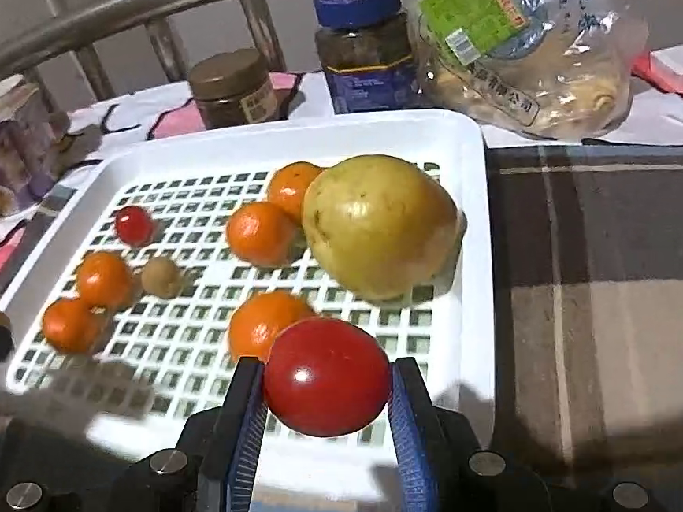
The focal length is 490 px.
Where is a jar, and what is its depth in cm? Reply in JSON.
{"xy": [362, 38], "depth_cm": 31.1}
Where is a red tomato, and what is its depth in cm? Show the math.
Position in the image: (327, 376)
Endpoints: (263, 377), (391, 377)
Span in the image = 391 - 263 = 128 px
Real span ≈ 3.0 cm
Depth = focal length × real span / span in the image = 490 × 3.0 / 128 = 11.5 cm
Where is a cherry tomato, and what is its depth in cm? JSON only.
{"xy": [135, 227], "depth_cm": 32.0}
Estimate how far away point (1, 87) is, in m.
0.518
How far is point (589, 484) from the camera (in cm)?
16.1
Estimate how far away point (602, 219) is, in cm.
25.9
